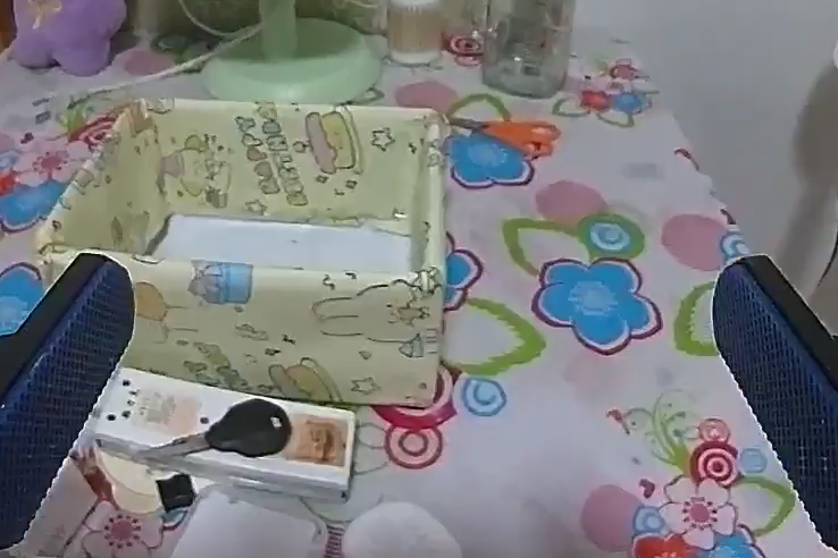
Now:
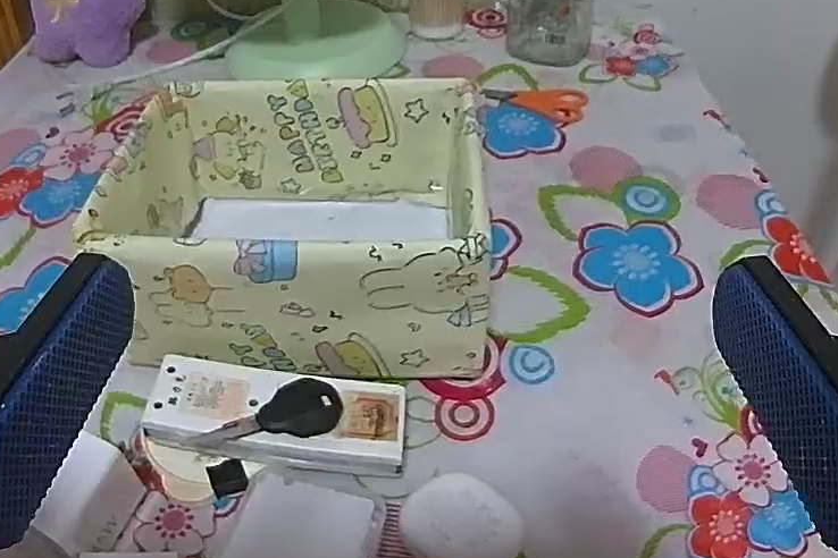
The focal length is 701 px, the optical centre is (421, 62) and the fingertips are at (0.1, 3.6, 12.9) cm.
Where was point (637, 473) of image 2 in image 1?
[582, 510]
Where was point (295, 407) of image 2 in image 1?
[245, 427]
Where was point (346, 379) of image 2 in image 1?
[297, 401]
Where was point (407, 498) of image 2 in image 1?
[350, 523]
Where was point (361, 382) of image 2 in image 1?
[312, 406]
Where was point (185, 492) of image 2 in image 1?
[134, 504]
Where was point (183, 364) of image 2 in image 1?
[138, 378]
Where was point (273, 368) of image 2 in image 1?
[225, 386]
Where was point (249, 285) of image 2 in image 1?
[204, 305]
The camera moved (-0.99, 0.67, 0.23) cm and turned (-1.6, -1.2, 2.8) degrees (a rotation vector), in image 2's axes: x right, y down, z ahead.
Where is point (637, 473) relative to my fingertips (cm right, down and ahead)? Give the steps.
In image 1: (582, 510)
Lens distortion: too large to triangulate
Depth by eye ≈ 27.7 cm
Right of the camera ≈ 10.1 cm
Down from the camera ≈ 19.3 cm
From the fingertips = (right, down, depth) - fingertips = (10.1, 19.3, 27.7) - (0.1, 3.6, 12.9) = (10.0, 15.7, 14.8) cm
Is that point where the fingertips would close? no
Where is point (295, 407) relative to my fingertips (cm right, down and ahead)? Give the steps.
In image 1: (245, 427)
Lens distortion: too large to triangulate
Depth by eye ≈ 28.6 cm
Right of the camera ≈ -5.7 cm
Down from the camera ≈ 15.6 cm
From the fingertips = (right, down, depth) - fingertips = (-5.7, 15.6, 28.6) - (0.1, 3.6, 12.9) = (-5.8, 12.0, 15.7) cm
Is that point where the fingertips would close? no
